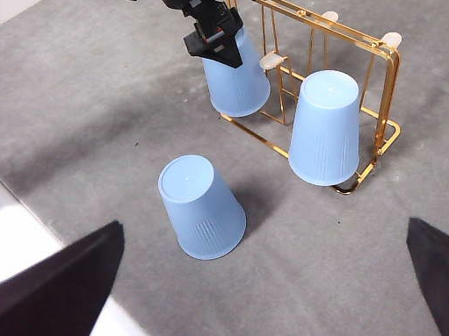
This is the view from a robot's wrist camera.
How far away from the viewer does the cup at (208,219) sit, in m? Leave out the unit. 0.398
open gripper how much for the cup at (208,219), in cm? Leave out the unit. 6.9
